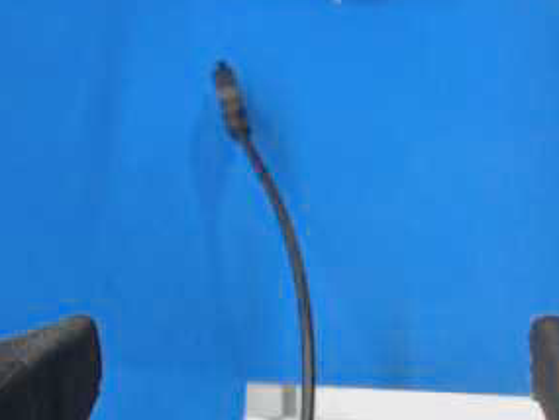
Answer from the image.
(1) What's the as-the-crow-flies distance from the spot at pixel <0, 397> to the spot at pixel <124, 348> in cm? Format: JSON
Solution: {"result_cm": 25.4}
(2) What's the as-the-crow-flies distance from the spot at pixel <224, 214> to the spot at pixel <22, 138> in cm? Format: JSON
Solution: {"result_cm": 7.2}
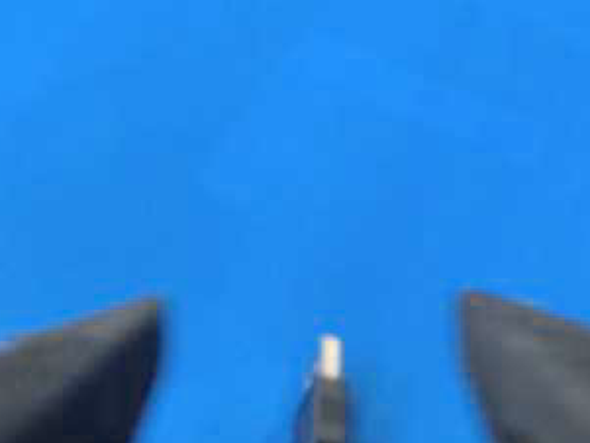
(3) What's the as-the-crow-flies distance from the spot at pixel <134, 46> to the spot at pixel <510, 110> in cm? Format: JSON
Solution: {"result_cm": 10.2}
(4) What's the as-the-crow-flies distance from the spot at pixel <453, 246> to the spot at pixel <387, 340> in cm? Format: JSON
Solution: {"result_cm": 18.4}
